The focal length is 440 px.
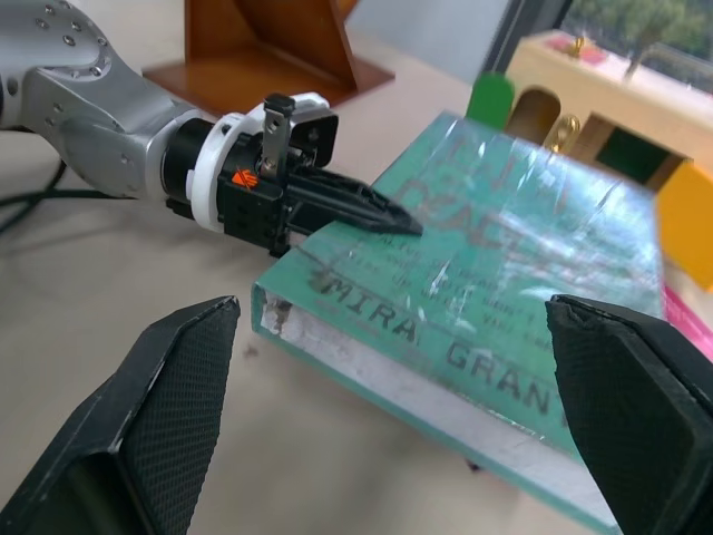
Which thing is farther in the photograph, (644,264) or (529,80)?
(529,80)

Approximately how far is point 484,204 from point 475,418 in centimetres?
14.1

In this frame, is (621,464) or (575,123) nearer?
(621,464)

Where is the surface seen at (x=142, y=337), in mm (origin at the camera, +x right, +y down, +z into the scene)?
(-36, 12, 74)

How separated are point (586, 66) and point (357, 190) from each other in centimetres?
32.1

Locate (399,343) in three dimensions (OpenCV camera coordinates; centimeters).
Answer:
(1.9, 3.0, 17.3)

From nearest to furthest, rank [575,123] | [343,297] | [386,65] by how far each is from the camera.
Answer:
[343,297], [575,123], [386,65]

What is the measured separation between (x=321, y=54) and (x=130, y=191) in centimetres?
32.3

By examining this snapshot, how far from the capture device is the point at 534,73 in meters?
0.422

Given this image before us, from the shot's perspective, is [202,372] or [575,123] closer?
[202,372]

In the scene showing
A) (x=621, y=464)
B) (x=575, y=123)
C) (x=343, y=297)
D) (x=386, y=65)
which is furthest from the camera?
(x=386, y=65)

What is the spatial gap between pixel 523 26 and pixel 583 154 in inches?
15.09

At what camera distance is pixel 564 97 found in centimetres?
42.0

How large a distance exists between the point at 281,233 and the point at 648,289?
7.53 inches

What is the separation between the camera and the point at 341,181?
0.747ft

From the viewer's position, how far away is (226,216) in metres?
0.233

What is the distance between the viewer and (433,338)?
179 mm

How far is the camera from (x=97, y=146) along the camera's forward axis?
0.735ft

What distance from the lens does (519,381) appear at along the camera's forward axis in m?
0.168

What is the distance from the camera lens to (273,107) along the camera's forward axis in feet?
0.668

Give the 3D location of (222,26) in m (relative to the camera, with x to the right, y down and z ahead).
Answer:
(-0.142, -0.267, 0.480)

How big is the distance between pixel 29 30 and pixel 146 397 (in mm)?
222

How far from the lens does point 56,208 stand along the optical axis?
0.937 ft
